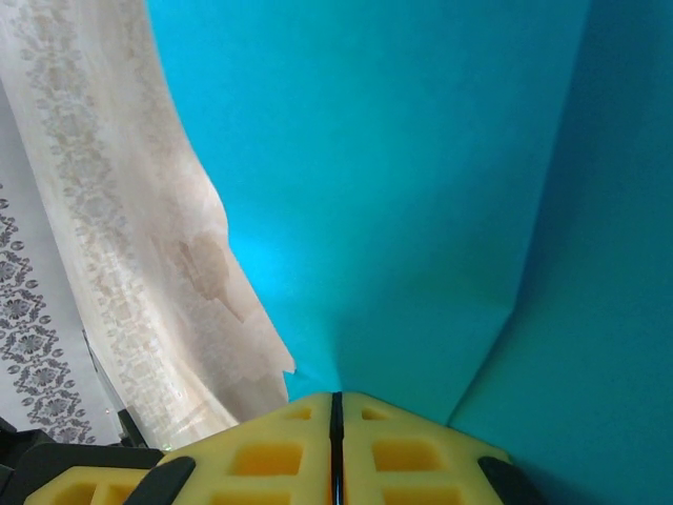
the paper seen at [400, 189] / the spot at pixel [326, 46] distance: 26 millimeters
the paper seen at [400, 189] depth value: 64 millimeters
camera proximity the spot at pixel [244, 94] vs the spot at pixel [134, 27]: the spot at pixel [244, 94]
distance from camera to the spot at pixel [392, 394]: 82 millimeters
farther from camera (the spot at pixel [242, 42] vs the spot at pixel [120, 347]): the spot at pixel [120, 347]
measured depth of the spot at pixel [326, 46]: 65 millimeters
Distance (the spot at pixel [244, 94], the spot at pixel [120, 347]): 355 millimeters
